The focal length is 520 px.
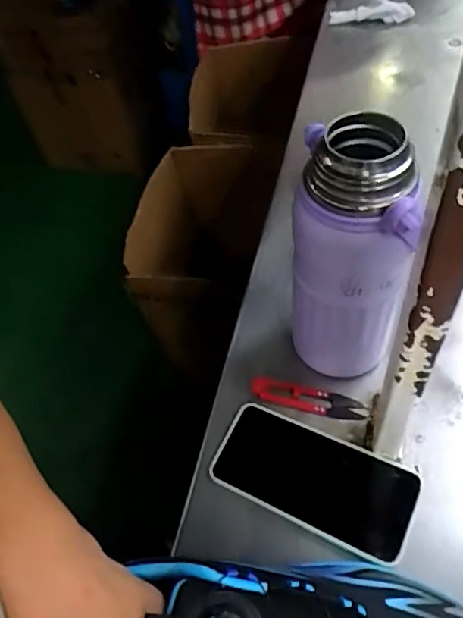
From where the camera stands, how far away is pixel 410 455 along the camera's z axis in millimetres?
428

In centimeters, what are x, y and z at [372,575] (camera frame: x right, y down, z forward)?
(9.5, 18.0, 35.0)

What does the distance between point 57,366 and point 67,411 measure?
0.132 metres

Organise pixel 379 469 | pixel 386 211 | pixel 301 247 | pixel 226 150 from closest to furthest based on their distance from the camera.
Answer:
1. pixel 386 211
2. pixel 301 247
3. pixel 379 469
4. pixel 226 150

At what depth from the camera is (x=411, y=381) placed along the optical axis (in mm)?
312

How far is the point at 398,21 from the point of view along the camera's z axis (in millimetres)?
849

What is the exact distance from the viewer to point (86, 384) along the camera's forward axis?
4.833ft

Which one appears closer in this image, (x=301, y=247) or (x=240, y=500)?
(x=301, y=247)

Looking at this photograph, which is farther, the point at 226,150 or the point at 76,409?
the point at 76,409

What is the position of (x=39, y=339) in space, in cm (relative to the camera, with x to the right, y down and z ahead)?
(-56.4, 8.9, 151.4)

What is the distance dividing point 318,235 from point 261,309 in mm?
251

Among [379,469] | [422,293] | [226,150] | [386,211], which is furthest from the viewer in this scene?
[226,150]

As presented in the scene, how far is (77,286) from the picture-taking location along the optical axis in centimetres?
143.8

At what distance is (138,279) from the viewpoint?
905 millimetres

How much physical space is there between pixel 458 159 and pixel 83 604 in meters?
0.266

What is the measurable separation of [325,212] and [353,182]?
2.9 cm

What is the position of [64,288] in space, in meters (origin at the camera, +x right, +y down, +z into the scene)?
(-0.472, -0.058, 1.456)

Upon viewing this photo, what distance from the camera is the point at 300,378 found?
494 mm

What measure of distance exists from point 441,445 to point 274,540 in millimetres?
159

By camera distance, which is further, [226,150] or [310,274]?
[226,150]

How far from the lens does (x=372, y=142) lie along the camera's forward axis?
350 millimetres

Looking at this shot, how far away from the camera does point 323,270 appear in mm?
365

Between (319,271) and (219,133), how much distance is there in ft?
2.770
